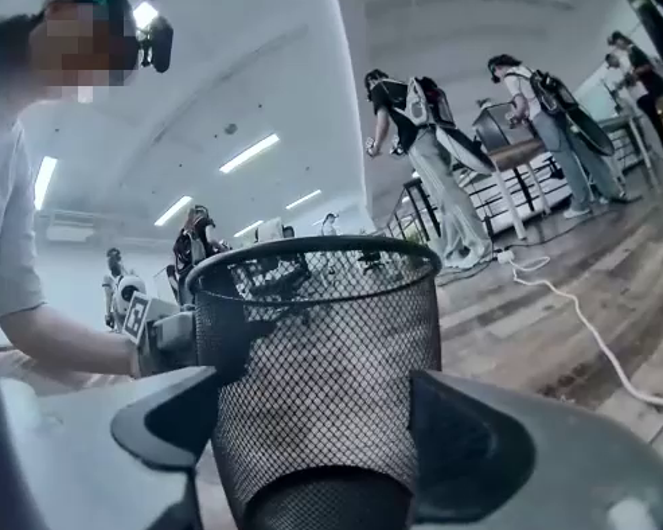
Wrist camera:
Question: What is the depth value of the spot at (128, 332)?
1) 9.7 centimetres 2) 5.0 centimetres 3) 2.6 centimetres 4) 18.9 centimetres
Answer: 4

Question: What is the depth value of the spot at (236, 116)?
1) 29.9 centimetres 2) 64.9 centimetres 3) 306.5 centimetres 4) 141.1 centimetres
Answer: 3

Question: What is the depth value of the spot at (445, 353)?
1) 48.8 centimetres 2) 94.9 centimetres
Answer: 1

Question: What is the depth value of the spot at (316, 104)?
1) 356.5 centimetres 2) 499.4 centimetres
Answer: 1

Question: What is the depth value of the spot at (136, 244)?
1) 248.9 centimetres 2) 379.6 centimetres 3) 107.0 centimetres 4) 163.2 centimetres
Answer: 2

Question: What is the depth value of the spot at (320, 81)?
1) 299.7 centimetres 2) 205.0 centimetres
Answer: 1

